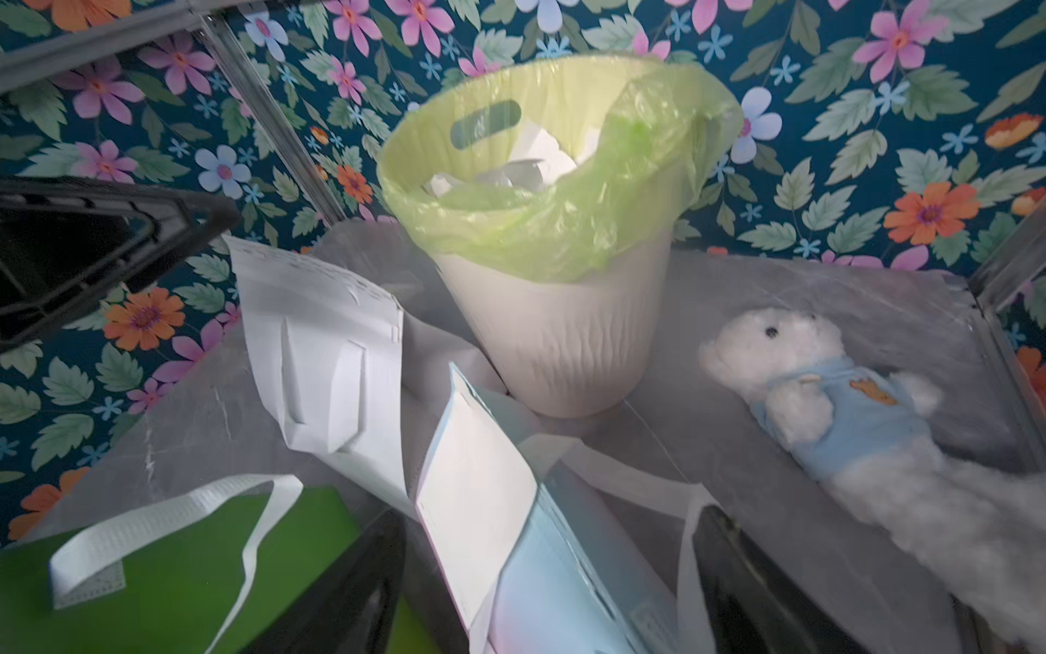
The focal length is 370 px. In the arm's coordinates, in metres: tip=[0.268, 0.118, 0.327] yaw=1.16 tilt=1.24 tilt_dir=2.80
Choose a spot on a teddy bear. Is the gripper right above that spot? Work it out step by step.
Teddy bear: pixel (964, 514)
Spot straight below the gripper: (579, 598)
Offset right in the picture ≈ 0.252 m
Offset up in the picture ≈ 0.057 m
Picture right, in the arm's axes = (cos(yaw), sin(yaw)) = (cos(1.16), sin(1.16)) = (0.399, 0.917)
Picture up, in the arm's axes = (-sin(yaw), cos(yaw)) = (-0.917, 0.399)
Move = offset right * picture right + offset up * picture up = 0.252 * (0.399, 0.917) + 0.057 * (-0.917, 0.399) = (0.048, 0.254) m
New position = tip + move = (0.268, 0.118) + (0.048, 0.254) = (0.316, 0.372) m
Distance to move = sqrt(0.048^2 + 0.254^2) = 0.258 m
Lined up (within 0.02 m)? 0.258 >= 0.02, so no
